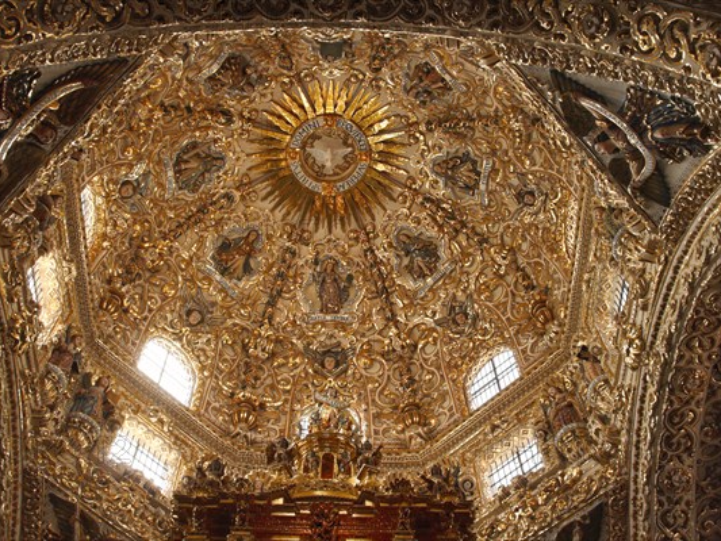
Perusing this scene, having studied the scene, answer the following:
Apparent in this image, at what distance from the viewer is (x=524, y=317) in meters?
20.8

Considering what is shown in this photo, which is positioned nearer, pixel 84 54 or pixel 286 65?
pixel 84 54

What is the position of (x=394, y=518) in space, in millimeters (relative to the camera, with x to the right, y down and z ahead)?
(566, 4154, 16836)

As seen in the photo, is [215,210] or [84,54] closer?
[84,54]

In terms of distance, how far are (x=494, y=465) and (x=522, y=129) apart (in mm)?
6606

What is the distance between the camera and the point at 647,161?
15.4 meters

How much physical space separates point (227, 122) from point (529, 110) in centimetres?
656

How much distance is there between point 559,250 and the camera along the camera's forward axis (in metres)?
19.9

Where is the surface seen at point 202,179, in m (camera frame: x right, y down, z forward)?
(-3.46, -2.00, 21.98)

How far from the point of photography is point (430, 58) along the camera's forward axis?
20.2m

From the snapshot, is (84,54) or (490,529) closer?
(84,54)

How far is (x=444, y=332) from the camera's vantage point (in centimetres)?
2215

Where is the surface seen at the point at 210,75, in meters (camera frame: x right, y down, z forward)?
(-3.05, -3.98, 20.42)

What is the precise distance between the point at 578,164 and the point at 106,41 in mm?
8275

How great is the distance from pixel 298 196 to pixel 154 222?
3476mm

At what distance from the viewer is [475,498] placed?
1882cm

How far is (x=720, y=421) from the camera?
1568 cm

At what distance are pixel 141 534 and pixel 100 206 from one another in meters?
6.63

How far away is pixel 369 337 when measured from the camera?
22598 millimetres

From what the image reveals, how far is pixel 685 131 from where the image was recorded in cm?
1403

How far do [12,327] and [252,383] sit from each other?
7.05m

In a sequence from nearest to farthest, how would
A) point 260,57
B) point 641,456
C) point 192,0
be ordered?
point 192,0
point 641,456
point 260,57

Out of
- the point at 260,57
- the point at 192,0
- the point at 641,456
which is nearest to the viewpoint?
the point at 192,0
